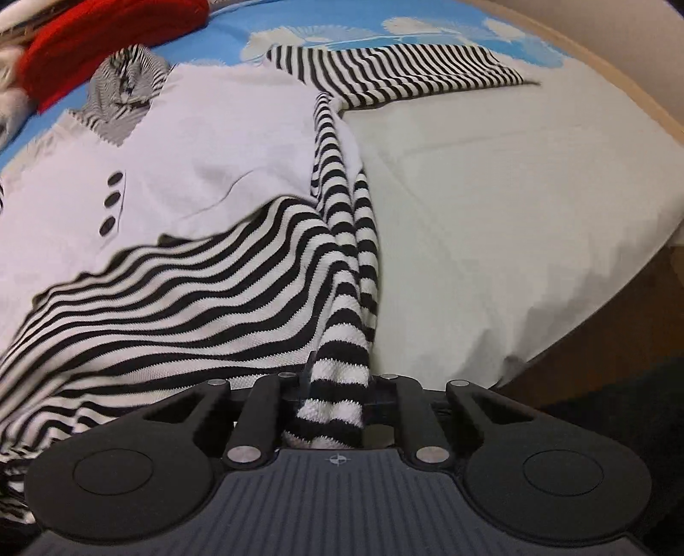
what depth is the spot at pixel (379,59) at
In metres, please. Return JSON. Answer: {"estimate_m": 0.350}
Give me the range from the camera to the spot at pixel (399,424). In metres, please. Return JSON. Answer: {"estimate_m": 0.070}
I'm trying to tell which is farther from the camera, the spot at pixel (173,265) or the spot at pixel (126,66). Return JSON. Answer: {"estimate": "spot at pixel (126,66)"}
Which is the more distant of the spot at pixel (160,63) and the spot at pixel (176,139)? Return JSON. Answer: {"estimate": "spot at pixel (160,63)"}
